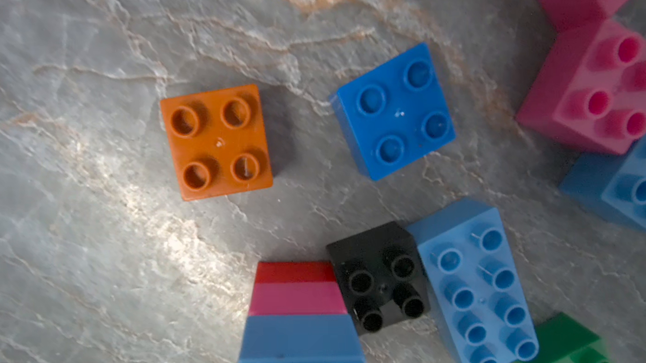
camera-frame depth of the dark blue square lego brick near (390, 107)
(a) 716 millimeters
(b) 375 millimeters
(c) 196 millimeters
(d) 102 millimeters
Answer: d
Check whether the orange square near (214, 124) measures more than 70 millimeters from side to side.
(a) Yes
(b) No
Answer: b
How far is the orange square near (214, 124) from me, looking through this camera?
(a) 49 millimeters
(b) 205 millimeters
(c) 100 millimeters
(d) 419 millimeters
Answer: c
